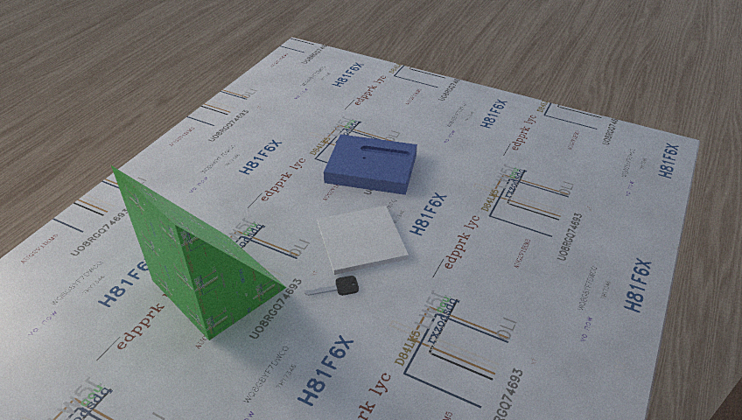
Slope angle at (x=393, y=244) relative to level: 0 degrees
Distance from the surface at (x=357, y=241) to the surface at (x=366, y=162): 12.4 centimetres
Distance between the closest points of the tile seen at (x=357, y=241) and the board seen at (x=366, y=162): 3.1 centimetres
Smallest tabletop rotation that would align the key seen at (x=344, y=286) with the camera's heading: 76 degrees
